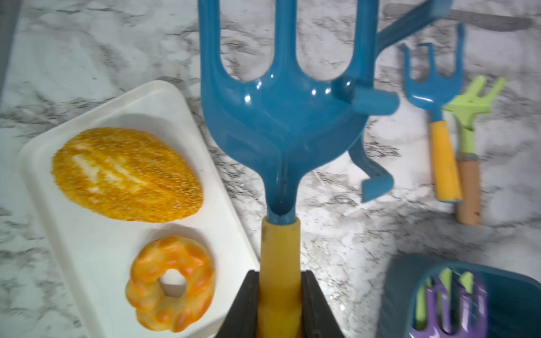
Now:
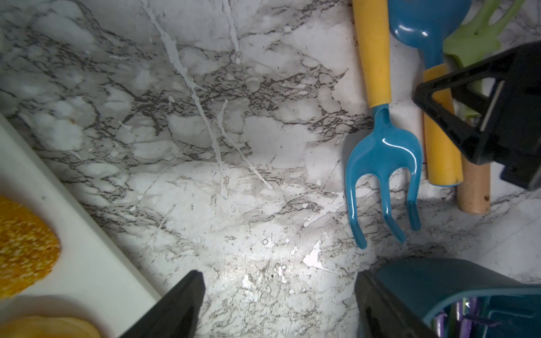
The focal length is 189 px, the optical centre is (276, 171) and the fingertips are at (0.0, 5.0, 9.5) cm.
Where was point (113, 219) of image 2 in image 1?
[231, 189]
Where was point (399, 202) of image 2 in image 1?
[415, 210]
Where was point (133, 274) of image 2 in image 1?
[238, 225]
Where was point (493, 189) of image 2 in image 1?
[495, 213]
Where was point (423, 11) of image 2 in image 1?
[428, 88]
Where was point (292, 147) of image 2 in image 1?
[340, 162]
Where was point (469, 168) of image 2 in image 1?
[468, 191]
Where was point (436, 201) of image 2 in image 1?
[446, 215]
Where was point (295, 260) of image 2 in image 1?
[335, 239]
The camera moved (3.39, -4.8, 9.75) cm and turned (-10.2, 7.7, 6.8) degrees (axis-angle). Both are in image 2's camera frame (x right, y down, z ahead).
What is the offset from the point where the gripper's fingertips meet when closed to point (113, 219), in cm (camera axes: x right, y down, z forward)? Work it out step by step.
In image 1: (231, 189)
Lens distortion: small
Without the rotation = (231, 189) rotated by (10.2, -7.7, -6.8) degrees = (204, 162)
Shift in x = 204 - 113 = 91 px
Pixels from centre = 204 - 276 = -72 px
Depth = (focal length * move right - pixels from centre * move ahead) / shift = (189 * 3.39 - (-72) * 9.75) / 91 = (640.71 - (-702)) / 91 = 1342.71 / 91 = 14.8 cm
Right of the camera ~ -12.8 cm
Down from the camera ~ 3.5 cm
Offset = (right, down, depth) - fingertips = (-12.8, 3.5, 14.8) - (0.0, 5.0, 9.5) = (-12.8, -1.5, 5.3) cm
Between the fingers? no
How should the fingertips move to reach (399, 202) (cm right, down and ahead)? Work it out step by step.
In image 1: (415, 210)
Lens distortion: small
Without the rotation = (415, 210) rotated by (10.2, -7.7, -6.8) degrees = (379, 160)
Shift in y = 160 - 202 = -42 px
Pixels from centre = 160 - 171 = -11 px
Depth = (focal length * move down - pixels from centre * move ahead) / shift = (189 * (-4.8) - (-11) * 9.75) / (-42) = (-907.2 - (-107.25)) / (-42) = -799.95 / (-42) = 19.0 cm
Right of the camera ~ 12.4 cm
Down from the camera ~ 2.8 cm
Offset = (right, down, depth) - fingertips = (12.4, 2.8, 19.0) - (0.0, 5.0, 9.5) = (12.4, -2.2, 9.5) cm
Between the fingers? no
